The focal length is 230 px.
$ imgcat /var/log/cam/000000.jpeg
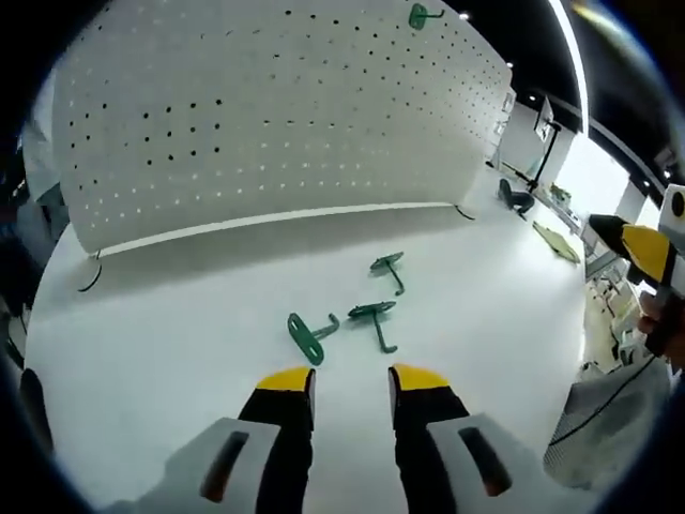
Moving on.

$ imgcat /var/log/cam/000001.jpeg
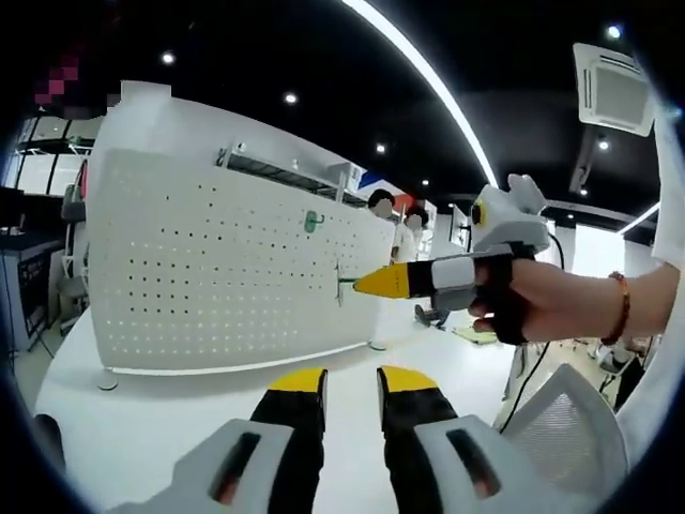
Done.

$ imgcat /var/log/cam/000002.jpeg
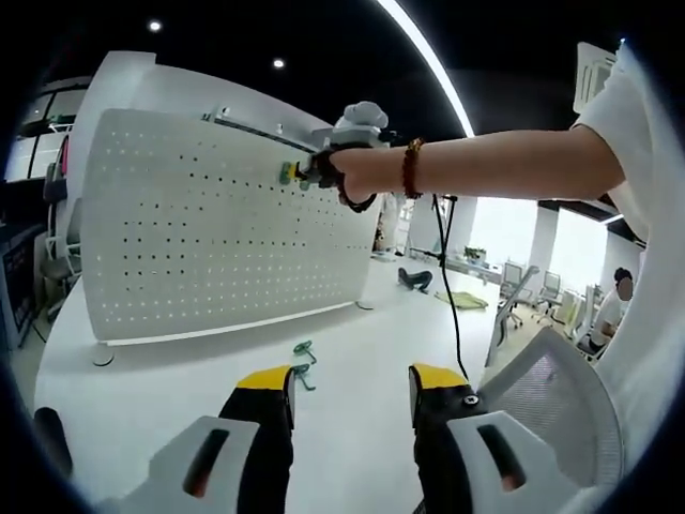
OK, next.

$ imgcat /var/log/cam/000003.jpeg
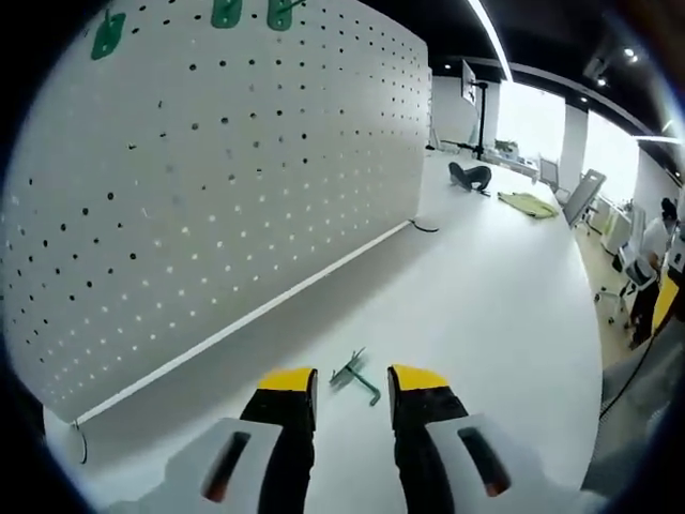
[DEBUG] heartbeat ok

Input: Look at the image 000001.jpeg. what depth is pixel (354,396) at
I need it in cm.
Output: 37.9 cm
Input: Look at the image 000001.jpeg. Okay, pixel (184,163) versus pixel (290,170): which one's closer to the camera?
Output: Pixel (184,163)
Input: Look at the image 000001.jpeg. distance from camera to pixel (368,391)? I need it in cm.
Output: 40.2 cm
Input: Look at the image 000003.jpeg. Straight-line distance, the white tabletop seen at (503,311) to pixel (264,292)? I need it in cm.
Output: 29.2 cm
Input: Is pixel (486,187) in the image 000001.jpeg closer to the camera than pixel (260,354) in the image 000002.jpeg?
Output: Yep
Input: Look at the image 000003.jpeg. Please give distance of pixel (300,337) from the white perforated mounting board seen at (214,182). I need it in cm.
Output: 16.6 cm
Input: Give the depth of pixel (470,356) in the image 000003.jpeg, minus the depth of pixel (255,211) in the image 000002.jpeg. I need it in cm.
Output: -18.6 cm
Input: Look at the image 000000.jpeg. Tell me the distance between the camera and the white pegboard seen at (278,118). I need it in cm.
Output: 19.3 cm
